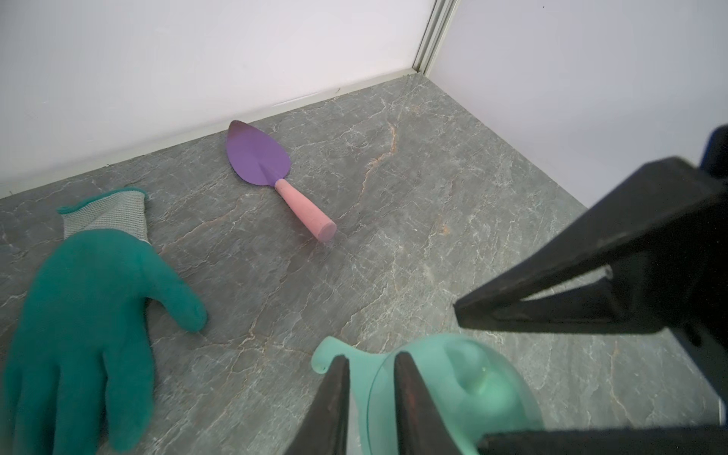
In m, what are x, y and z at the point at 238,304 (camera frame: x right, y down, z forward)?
(-0.127, 0.074, 0.252)

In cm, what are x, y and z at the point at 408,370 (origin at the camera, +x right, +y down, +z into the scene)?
(1.2, 4.1, 7.6)

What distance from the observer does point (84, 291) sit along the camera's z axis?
21.3cm

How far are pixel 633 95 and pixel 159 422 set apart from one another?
0.710m

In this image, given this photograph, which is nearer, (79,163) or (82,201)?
(82,201)

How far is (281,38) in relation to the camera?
0.371 meters

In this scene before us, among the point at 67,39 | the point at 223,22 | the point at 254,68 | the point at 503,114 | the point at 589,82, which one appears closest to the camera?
the point at 67,39

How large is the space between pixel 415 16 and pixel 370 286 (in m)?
0.544

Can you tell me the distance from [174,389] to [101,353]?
0.059 metres

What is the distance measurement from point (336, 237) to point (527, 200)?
36.3cm

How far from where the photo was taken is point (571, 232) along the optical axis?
0.083 metres

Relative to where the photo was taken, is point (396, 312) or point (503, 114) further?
point (503, 114)

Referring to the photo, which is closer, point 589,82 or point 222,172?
point 222,172

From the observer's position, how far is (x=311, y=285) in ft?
0.919

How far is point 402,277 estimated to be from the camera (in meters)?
0.314

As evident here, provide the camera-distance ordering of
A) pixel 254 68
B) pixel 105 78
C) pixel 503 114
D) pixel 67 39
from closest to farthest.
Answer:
1. pixel 67 39
2. pixel 105 78
3. pixel 254 68
4. pixel 503 114

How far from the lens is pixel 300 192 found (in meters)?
0.341

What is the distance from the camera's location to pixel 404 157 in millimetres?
435

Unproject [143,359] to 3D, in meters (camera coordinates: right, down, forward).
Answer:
(-0.180, 0.101, 0.205)

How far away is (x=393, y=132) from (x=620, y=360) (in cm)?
45.0

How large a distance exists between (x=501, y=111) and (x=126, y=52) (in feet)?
2.003

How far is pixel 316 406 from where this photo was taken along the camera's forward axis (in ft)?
0.219

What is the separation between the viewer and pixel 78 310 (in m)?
0.208
